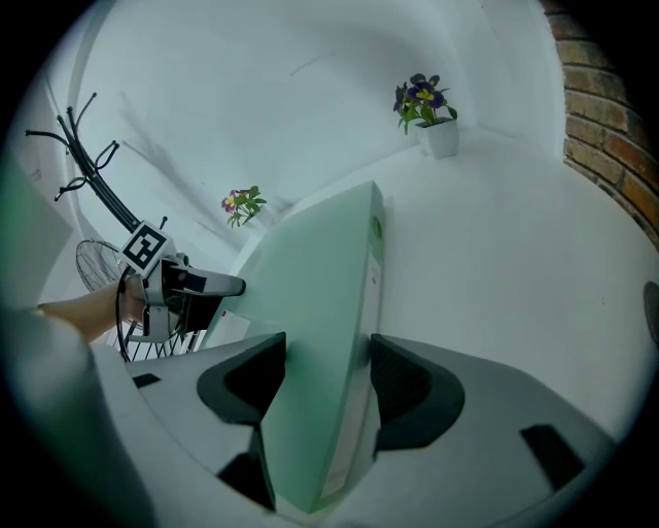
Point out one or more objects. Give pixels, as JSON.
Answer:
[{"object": "folder", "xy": [320, 279]}]

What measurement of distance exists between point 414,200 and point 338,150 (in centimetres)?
27.7

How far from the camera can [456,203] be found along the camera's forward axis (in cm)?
16.2

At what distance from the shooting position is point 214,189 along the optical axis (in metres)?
0.454

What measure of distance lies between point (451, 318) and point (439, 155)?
295 mm

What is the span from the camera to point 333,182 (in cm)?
42.4

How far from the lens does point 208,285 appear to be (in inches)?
6.58

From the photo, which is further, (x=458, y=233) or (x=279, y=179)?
(x=279, y=179)

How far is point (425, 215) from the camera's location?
18.1cm

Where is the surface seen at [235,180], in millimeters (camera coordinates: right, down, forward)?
(-304, -257, 435)

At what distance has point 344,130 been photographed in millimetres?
326

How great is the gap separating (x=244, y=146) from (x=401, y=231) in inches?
18.68

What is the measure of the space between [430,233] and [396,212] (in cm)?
6.6

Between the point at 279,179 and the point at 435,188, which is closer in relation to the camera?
the point at 435,188

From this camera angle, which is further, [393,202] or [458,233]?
[393,202]

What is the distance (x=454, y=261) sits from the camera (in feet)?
0.424

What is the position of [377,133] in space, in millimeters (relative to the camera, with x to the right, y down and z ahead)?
(127, -320, 322)

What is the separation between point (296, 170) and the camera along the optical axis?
1.355 ft
